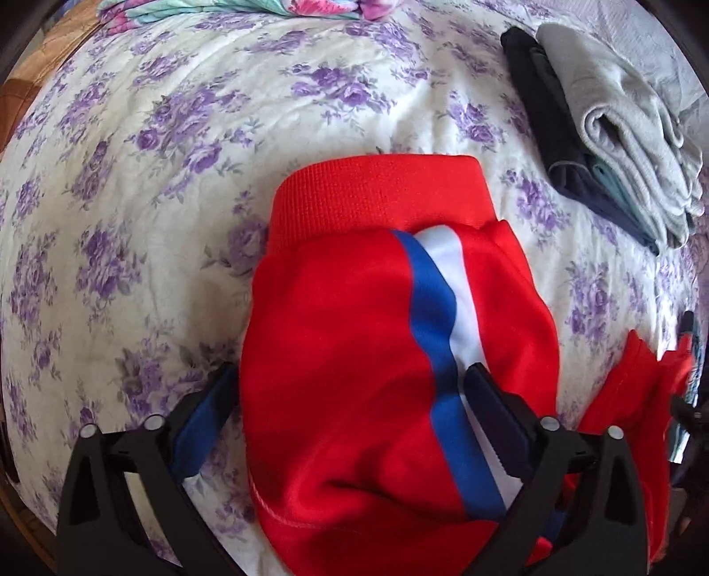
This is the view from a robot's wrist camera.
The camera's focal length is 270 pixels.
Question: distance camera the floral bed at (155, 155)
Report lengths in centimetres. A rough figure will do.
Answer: 12

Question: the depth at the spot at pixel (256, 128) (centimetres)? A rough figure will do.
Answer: 13

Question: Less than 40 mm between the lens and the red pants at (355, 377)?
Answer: No.

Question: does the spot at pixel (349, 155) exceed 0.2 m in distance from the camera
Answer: No.

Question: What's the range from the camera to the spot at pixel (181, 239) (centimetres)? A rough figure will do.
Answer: 11

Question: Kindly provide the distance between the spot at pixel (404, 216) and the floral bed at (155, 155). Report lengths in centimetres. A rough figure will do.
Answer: 15

